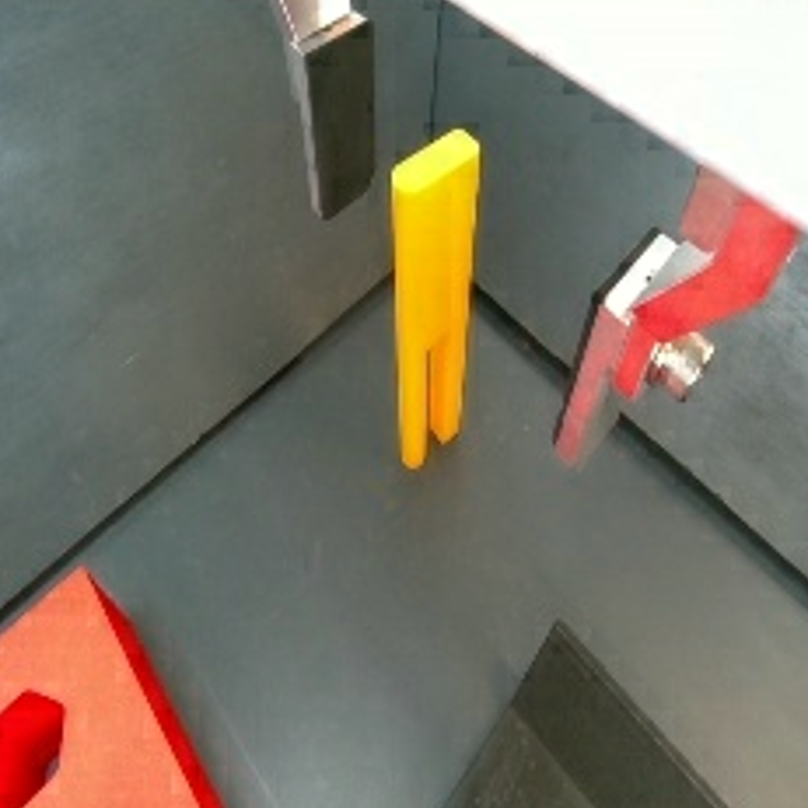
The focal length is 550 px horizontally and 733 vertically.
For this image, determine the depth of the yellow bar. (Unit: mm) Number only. 249
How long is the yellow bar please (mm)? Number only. 151
